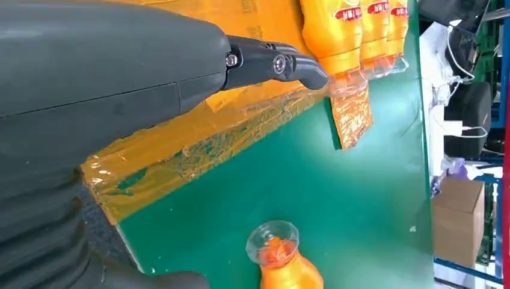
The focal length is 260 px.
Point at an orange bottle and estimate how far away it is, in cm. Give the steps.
Pixel: (334, 26)
Opposite edges: (308, 48), (360, 44)
Apparent size = sqrt((360 - 308)^2 + (48 - 44)^2) = 52 px
Actual size: about 6.8 cm
Distance = focal length * actual size / apparent size = 260 * 6.8 / 52 = 34.0 cm
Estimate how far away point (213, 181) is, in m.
0.279
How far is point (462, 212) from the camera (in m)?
0.792
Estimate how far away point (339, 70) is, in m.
0.344
